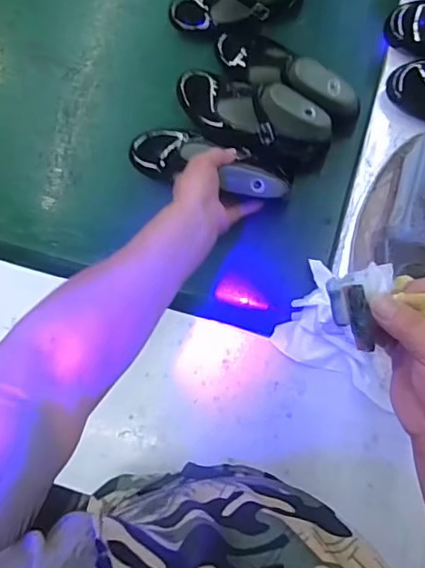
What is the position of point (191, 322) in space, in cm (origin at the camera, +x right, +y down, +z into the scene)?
(-2.6, 4.6, 66.6)

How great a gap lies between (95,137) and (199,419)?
16.81 inches

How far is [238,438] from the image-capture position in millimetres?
659

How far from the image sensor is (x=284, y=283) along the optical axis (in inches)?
28.34

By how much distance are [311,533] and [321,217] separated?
0.437 meters

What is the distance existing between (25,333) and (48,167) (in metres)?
0.430

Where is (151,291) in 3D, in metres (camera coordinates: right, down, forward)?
(-0.054, 0.005, 0.468)

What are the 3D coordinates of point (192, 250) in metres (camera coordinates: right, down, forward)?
(-0.021, -0.037, 0.538)

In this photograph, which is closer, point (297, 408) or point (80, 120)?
point (297, 408)

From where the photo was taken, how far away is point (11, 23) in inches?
30.29

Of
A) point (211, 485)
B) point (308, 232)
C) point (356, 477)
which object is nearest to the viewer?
point (211, 485)

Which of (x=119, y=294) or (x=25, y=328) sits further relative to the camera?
(x=119, y=294)

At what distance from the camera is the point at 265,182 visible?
24.56 inches

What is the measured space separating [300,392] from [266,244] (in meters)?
0.203

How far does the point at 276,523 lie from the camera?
1.087 feet

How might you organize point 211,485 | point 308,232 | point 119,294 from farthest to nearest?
1. point 308,232
2. point 119,294
3. point 211,485

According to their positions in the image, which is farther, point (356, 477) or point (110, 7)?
point (110, 7)

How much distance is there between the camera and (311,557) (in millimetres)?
307

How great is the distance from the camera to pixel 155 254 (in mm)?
487

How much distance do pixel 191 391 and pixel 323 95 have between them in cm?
40.8

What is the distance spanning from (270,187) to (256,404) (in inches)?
10.61

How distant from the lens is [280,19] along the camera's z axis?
718 millimetres

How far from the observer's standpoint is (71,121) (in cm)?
75.7
